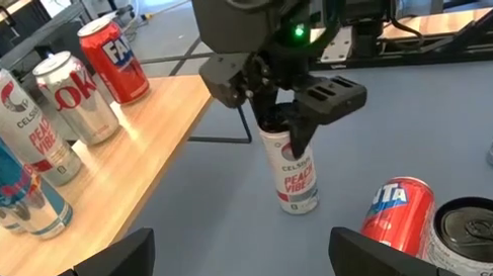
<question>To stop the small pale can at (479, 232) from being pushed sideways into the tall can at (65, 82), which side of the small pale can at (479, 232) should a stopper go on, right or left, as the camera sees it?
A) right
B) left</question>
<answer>B</answer>
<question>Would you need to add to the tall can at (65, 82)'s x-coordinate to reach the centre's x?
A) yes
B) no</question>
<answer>A</answer>
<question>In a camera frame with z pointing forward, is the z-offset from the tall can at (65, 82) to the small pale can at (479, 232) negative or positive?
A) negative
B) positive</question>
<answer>A</answer>
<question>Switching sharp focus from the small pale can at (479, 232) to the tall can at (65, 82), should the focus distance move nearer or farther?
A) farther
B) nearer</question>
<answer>A</answer>
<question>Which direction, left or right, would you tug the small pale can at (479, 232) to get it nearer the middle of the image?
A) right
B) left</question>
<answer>B</answer>
